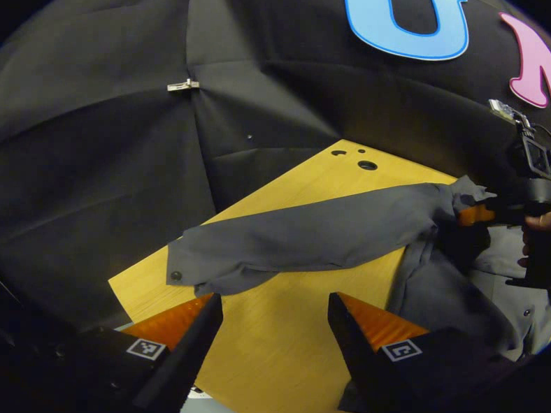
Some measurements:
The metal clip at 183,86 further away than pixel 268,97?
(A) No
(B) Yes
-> (A) No
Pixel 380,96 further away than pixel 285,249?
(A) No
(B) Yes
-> (B) Yes
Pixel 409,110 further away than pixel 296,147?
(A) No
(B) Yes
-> (A) No
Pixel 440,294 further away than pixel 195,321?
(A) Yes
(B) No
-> (A) Yes
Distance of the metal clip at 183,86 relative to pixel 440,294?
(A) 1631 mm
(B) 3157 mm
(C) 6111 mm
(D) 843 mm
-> (D) 843 mm
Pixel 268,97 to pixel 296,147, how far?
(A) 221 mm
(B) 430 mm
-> (A) 221 mm
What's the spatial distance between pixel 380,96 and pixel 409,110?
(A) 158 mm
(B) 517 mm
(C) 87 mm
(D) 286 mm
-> (C) 87 mm
